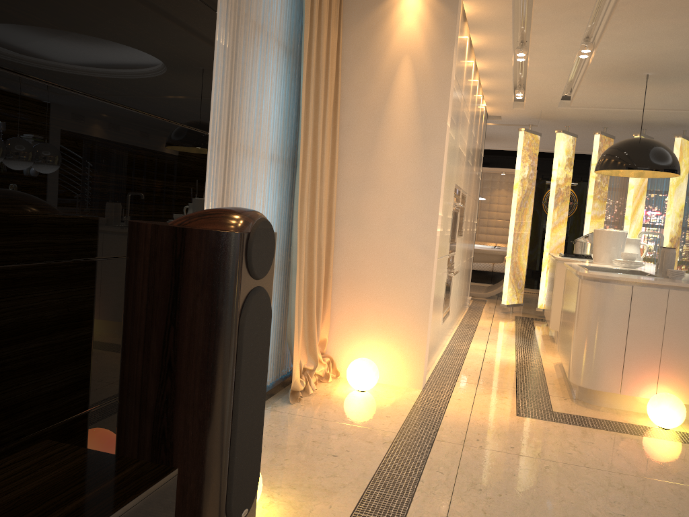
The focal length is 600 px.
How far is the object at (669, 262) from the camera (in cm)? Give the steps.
Edge pixels: (667, 247), (666, 277)
Actual size ≈ 20.6 cm
Size in the image = sqrt((667 - 666)^2 + (277 - 247)^2) = 30 px
Distance from the camera = focal length * actual size / size in the image = 600 * 20.6 / 30 = 412.0 cm
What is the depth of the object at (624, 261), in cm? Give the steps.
Edge pixels: (613, 261), (642, 260)
Actual size ≈ 25.7 cm
Size in the image = sqrt((642 - 613)^2 + (261 - 260)^2) = 29 px
Distance from the camera = focal length * actual size / size in the image = 600 * 25.7 / 29 = 531.7 cm
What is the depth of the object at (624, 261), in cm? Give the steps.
Edge pixels: (613, 261), (642, 261)
Actual size ≈ 25.5 cm
Size in the image = 642 - 613 = 29 px
Distance from the camera = focal length * actual size / size in the image = 600 * 25.5 / 29 = 527.6 cm
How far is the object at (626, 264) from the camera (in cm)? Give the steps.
Edge pixels: (612, 262), (644, 265)
Actual size ≈ 28.2 cm
Size in the image = sqrt((644 - 612)^2 + (265 - 262)^2) = 32 px
Distance from the camera = focal length * actual size / size in the image = 600 * 28.2 / 32 = 528.8 cm
